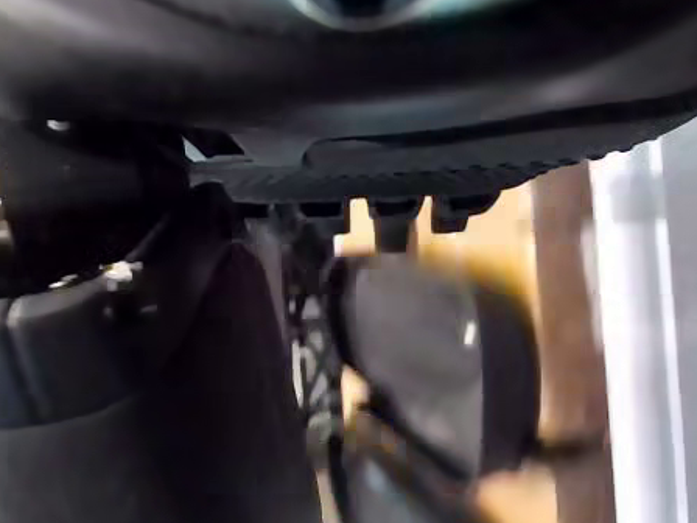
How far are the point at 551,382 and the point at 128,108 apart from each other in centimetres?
29.7

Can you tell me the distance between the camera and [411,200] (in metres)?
0.094

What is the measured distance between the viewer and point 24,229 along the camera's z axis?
2.23 inches

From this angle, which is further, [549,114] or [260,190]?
[260,190]

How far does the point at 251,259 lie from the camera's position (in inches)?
2.74

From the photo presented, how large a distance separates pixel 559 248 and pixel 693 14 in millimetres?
247

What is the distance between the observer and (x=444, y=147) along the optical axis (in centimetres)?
7.0

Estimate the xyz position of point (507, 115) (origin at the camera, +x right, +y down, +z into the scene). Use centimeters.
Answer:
(1.9, -1.8, 6.0)

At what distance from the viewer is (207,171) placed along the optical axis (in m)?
0.074

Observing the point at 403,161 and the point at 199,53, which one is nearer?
the point at 199,53

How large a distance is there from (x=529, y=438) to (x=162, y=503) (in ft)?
0.967

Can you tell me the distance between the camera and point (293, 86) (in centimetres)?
5.3

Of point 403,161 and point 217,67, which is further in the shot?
point 403,161

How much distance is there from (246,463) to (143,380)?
2.1cm

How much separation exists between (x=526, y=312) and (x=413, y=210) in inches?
8.53

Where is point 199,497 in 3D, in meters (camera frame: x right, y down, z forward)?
(-0.019, 0.030, 0.057)

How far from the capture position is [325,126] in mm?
59

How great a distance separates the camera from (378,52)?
52mm

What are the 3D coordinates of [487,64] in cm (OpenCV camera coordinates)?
(1.5, -2.1, 5.3)

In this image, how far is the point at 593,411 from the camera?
0.289 meters
